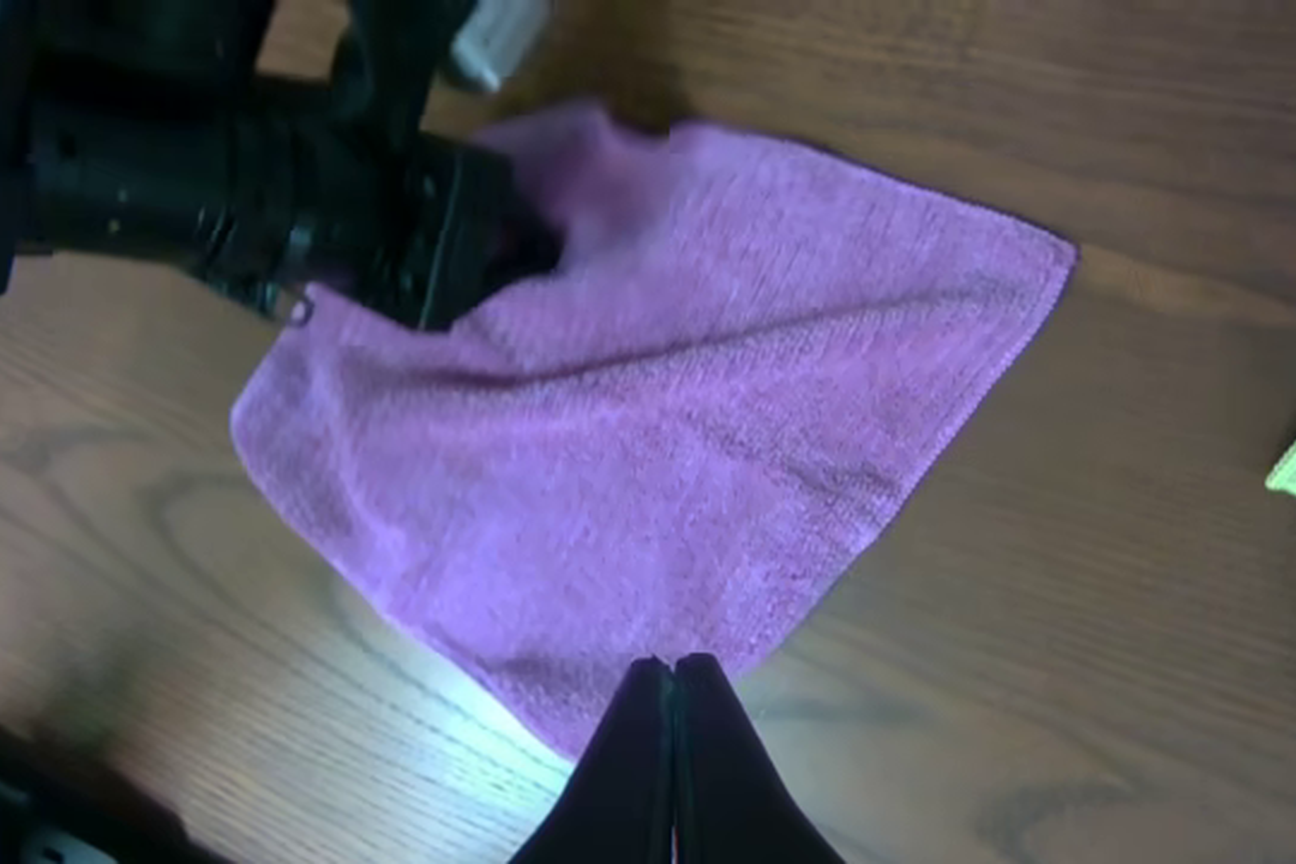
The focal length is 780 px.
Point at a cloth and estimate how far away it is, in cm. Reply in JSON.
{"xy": [591, 478], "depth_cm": 35.3}
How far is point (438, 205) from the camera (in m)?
0.255
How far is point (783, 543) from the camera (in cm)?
33.2
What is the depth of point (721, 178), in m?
0.338
